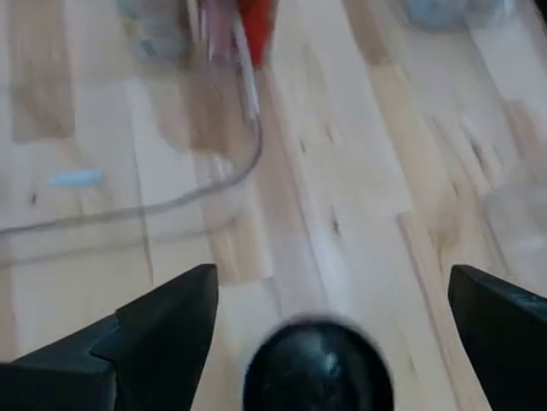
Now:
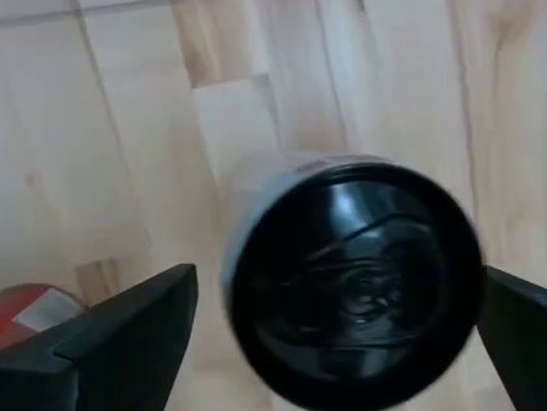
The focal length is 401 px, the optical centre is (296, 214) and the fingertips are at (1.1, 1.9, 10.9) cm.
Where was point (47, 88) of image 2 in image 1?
[115, 293]
